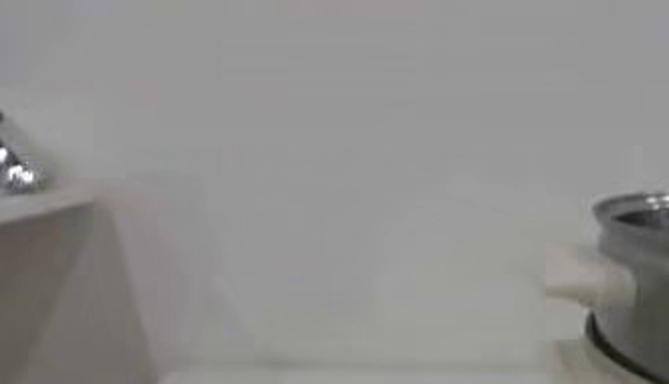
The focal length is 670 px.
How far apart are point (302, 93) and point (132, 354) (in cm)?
36.4

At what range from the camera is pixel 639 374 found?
1.021 ft

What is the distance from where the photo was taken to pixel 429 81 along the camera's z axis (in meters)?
0.689

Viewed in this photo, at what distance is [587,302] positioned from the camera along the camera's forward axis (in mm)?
327

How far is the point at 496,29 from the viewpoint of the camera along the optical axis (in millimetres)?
670

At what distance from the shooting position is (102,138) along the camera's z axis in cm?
76.9

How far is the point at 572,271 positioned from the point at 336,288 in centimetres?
42.0

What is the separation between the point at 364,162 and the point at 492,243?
6.29 inches

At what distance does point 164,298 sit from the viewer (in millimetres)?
778

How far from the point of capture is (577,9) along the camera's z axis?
2.140ft

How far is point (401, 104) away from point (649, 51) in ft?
0.833

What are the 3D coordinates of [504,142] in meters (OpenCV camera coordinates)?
(0.176, -0.051, 0.680)

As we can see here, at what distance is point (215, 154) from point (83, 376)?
318 mm

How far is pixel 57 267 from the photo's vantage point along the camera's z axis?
80.1 cm

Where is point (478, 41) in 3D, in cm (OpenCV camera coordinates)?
(14.6, -15.0, 67.5)

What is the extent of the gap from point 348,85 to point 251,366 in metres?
0.322

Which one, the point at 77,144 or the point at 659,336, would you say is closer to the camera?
the point at 659,336

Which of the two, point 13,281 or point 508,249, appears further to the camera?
point 13,281

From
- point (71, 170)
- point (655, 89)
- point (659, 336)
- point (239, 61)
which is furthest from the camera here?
point (71, 170)

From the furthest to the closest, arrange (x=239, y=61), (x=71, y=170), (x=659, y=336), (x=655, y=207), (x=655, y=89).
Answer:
(x=71, y=170) → (x=239, y=61) → (x=655, y=89) → (x=655, y=207) → (x=659, y=336)

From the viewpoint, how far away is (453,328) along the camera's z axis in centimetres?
71.2

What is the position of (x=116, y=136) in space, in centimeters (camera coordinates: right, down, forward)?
(-23.3, -5.8, 76.5)

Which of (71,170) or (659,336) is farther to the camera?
(71,170)
